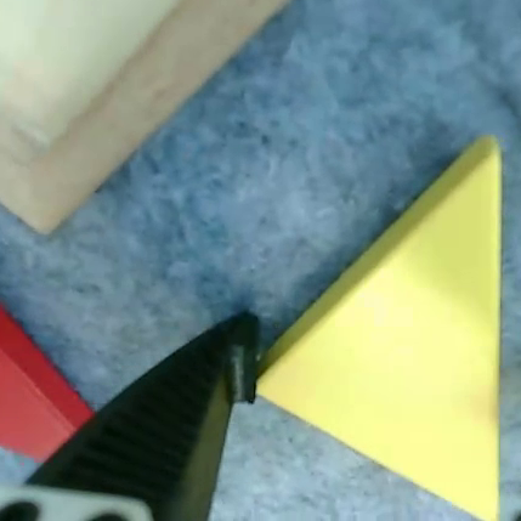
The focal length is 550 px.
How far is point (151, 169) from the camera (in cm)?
9.5
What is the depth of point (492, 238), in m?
0.09
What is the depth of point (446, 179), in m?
0.09
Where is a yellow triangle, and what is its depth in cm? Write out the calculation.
Location: (386, 366)
Opposite edges: (292, 326), (498, 328)
Apparent size = sqrt((498 - 292)**2 + (328 - 326)**2) = 206 px
Real size ~ 3.8 cm
Distance = focal length * real size / apparent size = 550 * 3.8 / 206 = 10.1 cm
